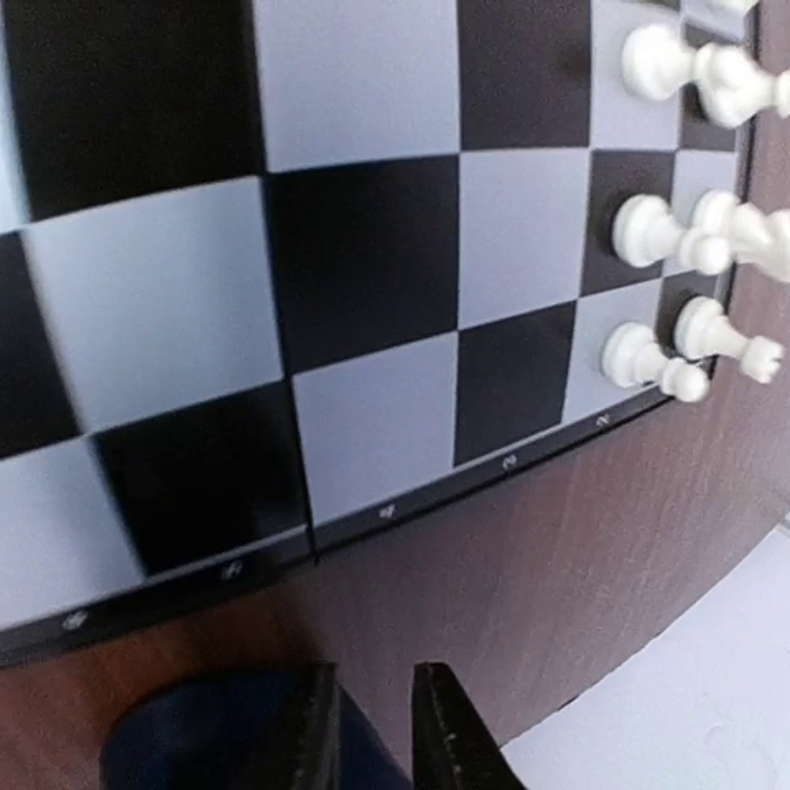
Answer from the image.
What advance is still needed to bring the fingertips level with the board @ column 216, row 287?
1.2 centimetres

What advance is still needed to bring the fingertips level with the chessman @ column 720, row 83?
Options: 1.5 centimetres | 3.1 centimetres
3.1 centimetres

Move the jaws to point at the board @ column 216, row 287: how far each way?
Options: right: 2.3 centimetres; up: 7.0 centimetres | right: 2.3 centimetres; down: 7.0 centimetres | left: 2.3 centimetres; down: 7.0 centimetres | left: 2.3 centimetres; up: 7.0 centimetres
left: 2.3 centimetres; up: 7.0 centimetres

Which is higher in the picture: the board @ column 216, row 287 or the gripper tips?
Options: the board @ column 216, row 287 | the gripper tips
the board @ column 216, row 287

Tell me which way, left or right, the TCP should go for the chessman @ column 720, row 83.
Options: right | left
right

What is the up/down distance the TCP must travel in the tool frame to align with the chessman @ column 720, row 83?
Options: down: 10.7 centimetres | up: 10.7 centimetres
up: 10.7 centimetres

